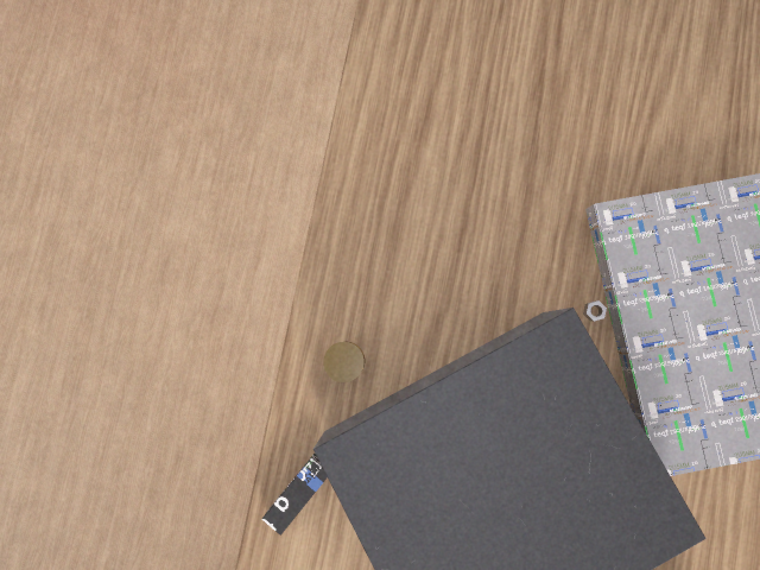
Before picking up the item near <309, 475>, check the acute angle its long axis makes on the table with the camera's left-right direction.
51°
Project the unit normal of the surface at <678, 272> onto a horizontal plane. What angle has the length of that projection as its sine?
0°
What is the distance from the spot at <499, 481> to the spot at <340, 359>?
15.5 cm
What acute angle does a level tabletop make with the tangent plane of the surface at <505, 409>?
0°
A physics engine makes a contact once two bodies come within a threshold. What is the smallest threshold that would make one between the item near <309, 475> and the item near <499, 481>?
0.9 cm
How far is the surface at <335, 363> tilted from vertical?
90°
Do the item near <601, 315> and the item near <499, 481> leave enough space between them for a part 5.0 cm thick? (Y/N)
N
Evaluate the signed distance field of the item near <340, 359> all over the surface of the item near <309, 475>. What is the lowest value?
6.6 cm
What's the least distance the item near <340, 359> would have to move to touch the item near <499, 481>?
2.8 cm
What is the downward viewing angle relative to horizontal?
84°
